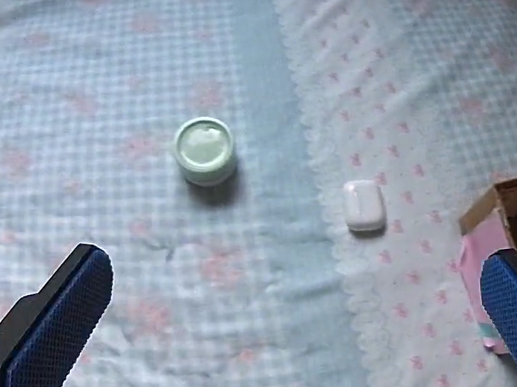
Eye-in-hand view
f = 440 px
The pale green round jar sits 18.6 inches from the camera.
The pale green round jar is approximately 2.7 inches in width.
